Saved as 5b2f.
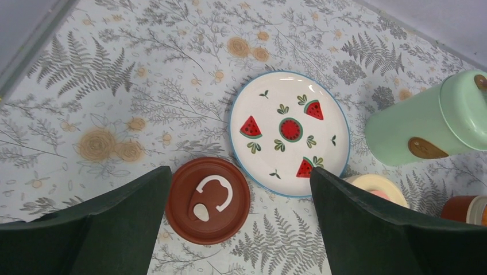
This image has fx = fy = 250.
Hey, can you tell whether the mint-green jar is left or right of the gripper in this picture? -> right
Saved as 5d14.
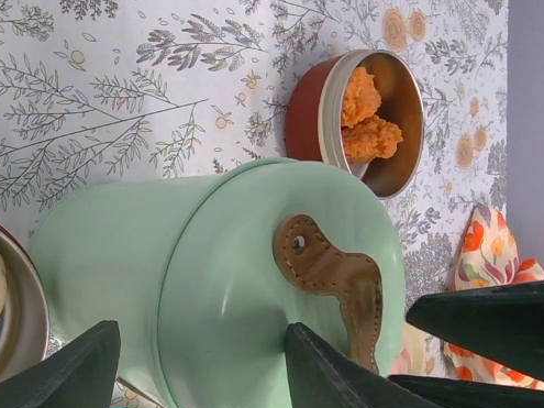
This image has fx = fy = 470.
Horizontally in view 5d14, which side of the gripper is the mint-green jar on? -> left
